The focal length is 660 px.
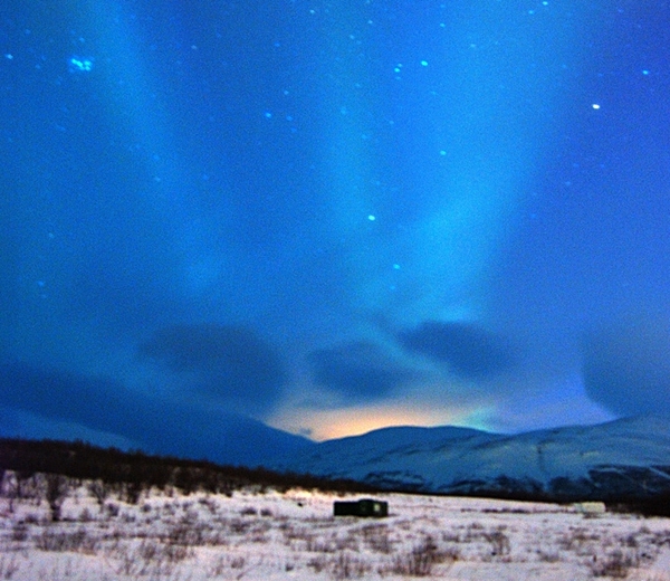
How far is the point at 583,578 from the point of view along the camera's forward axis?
1067cm

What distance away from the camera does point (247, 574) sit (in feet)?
34.2

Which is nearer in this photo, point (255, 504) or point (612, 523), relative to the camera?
point (612, 523)

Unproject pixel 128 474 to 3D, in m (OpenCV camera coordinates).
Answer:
(-10.88, 9.70, 34.59)

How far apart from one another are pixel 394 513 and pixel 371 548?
19.7 metres

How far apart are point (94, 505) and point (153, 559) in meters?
15.3

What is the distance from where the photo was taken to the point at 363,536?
60.2ft

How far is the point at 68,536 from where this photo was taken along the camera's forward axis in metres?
14.5

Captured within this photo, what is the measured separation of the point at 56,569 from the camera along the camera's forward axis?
9.59 metres

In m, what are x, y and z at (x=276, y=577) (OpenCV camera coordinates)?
(-0.93, 4.53, 10.36)

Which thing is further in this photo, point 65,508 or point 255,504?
point 255,504

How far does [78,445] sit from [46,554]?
3240 cm

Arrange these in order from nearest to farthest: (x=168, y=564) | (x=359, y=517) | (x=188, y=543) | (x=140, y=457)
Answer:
1. (x=168, y=564)
2. (x=188, y=543)
3. (x=359, y=517)
4. (x=140, y=457)

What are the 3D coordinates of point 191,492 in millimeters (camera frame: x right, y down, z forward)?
(-7677, 10784, 35062)

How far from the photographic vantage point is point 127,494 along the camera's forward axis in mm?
28500

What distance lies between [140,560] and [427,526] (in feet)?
49.3

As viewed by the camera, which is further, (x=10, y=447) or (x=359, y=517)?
(x=10, y=447)

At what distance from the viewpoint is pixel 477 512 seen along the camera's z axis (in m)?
41.6

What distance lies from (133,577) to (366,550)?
6.75 meters

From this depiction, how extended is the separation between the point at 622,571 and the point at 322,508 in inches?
1025

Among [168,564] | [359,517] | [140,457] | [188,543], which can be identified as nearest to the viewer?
[168,564]

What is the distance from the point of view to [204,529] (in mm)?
19094

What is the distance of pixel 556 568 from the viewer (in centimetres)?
1198
